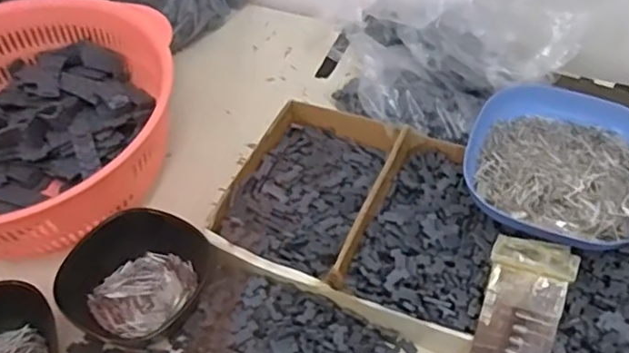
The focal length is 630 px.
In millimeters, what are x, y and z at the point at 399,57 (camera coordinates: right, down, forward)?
(82, -115, 613)

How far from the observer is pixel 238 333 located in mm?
468

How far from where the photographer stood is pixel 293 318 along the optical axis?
46.5 cm

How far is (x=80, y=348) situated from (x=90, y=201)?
114 millimetres

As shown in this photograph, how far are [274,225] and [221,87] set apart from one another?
0.662 feet

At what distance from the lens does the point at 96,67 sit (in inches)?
24.14

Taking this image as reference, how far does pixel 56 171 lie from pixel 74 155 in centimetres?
2.2

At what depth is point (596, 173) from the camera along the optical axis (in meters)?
0.485

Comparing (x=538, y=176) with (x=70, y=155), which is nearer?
(x=538, y=176)

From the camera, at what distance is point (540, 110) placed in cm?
53.0

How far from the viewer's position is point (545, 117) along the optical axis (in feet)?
1.728

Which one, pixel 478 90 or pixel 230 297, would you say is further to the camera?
pixel 478 90

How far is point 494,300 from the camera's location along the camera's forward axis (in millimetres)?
425

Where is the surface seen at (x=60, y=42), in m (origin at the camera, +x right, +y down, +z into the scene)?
(-0.249, -0.132, 0.624)

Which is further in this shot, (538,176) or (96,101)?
(96,101)

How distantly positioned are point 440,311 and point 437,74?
9.63 inches

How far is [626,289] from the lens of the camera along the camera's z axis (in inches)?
18.43

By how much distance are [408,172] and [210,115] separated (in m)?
0.220

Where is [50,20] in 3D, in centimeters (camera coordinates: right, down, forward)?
(-25.2, -14.9, 60.6)

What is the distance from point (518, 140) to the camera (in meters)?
0.507

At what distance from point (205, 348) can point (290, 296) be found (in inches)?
2.89
